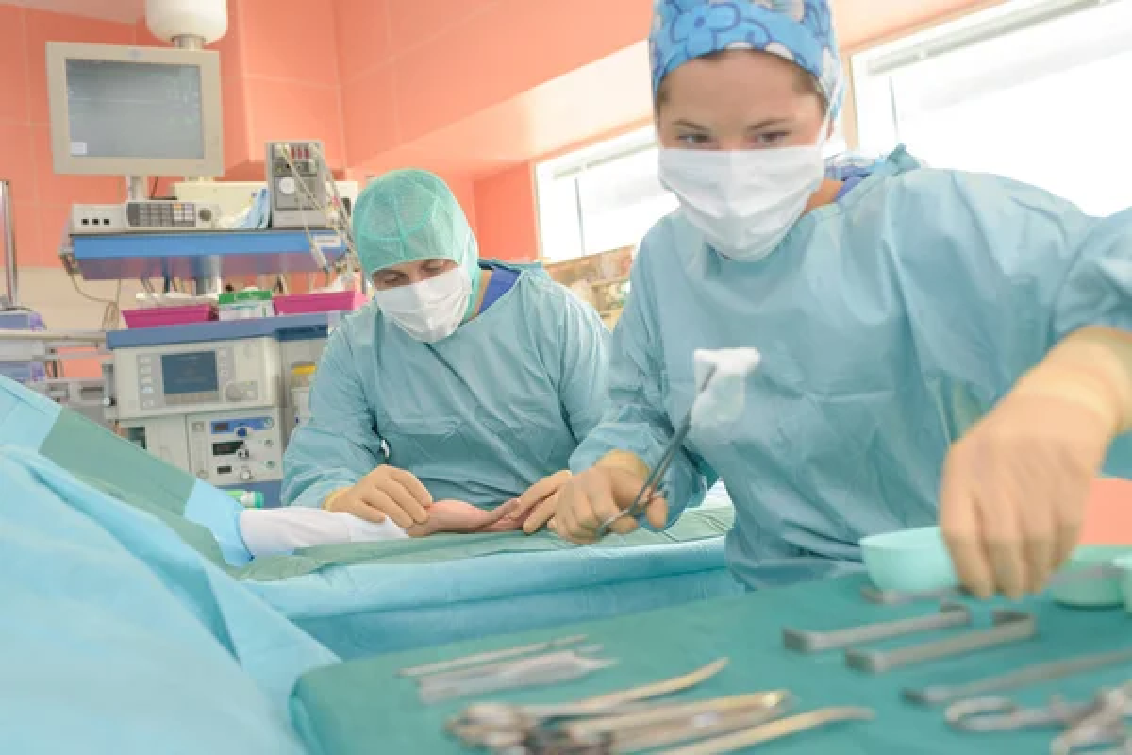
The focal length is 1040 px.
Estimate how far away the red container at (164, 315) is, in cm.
315.8
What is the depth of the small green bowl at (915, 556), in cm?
80.9
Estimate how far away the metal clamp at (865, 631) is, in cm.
73.5
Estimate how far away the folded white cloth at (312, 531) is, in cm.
169.9
